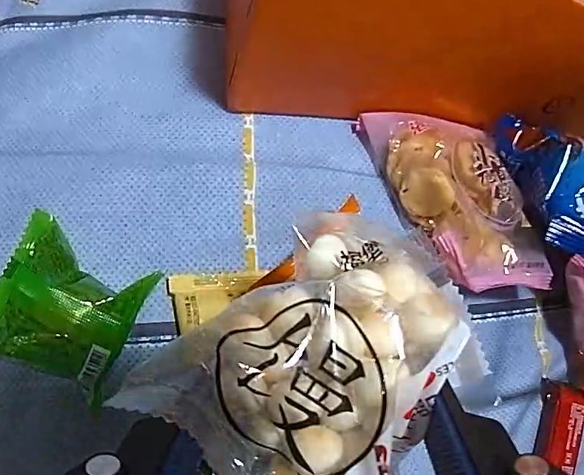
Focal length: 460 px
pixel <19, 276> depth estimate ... 15 cm
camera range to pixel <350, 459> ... 8 cm
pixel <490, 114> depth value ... 23 cm
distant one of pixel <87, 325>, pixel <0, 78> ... Pixel <0, 78>
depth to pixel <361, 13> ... 16 cm
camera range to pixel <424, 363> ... 10 cm
